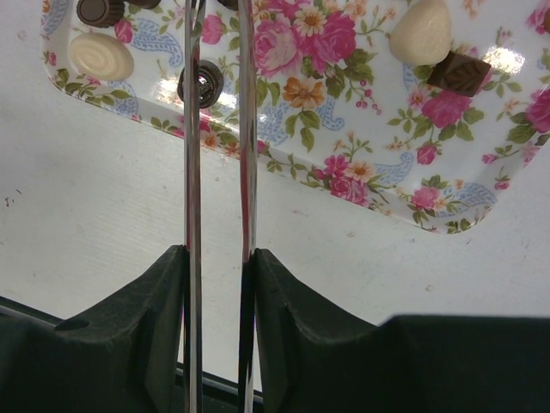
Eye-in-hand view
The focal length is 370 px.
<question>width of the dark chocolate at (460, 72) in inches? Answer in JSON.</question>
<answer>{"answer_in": 1.0}</answer>
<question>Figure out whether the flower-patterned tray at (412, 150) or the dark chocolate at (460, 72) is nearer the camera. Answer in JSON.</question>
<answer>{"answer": "dark chocolate"}</answer>
